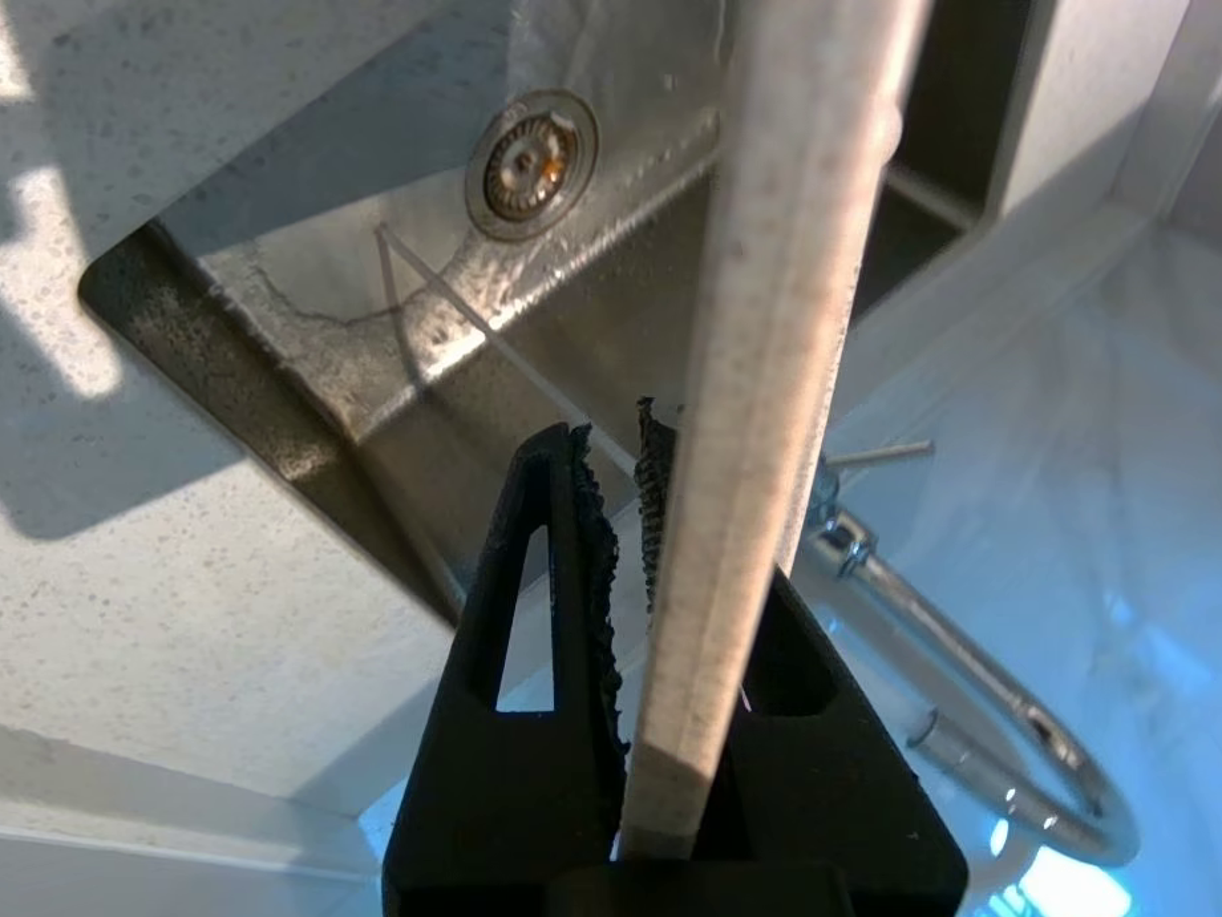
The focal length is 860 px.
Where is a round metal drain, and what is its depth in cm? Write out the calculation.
Pixel: (537, 150)
Edge pixels: (489, 234), (573, 97)
Apparent size = sqrt((573 - 489)**2 + (234 - 97)**2) = 161 px
True size ~ 11.3 cm
Depth = focal length * true size / apparent size = 860 * 11.3 / 161 = 60.4 cm
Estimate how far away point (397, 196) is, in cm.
57.3
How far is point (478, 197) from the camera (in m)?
0.617
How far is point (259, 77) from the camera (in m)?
0.252
